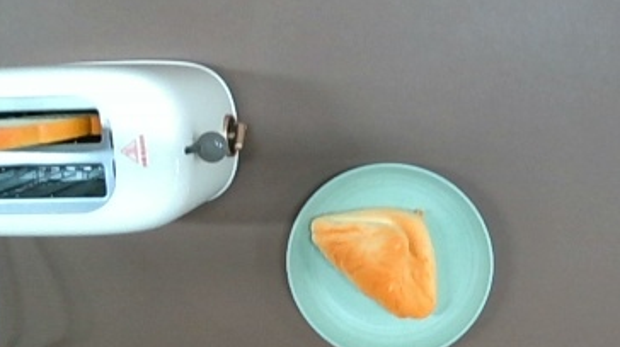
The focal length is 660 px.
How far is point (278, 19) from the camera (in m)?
0.626
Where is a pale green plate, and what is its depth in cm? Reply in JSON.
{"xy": [334, 307], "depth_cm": 65.8}
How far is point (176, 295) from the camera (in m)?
0.675
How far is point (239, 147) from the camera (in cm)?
60.2
